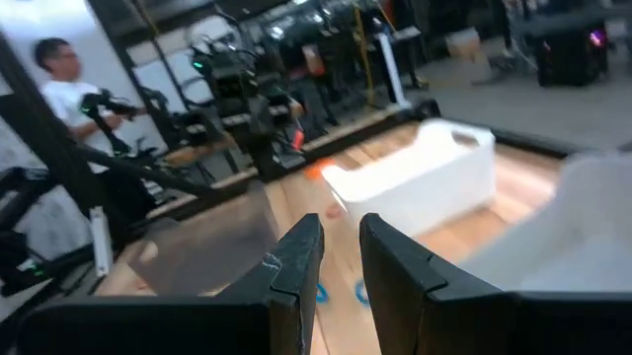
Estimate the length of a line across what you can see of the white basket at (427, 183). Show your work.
Physical span ≈ 18.1 cm
Edges: (347, 212), (493, 144)
Span in pixels = √((493 - 347)² + (212 - 144)²) = 161 px
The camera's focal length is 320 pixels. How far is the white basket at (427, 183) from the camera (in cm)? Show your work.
Depth = focal length · physical span / span in pixels = 320 · 18.1 / 161 = 36.0 cm
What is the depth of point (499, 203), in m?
0.38
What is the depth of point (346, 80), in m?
3.97
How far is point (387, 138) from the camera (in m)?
0.73
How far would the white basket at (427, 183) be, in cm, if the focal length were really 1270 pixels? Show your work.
Depth = focal length · physical span / span in pixels = 1270 · 18.1 / 161 = 142.8 cm
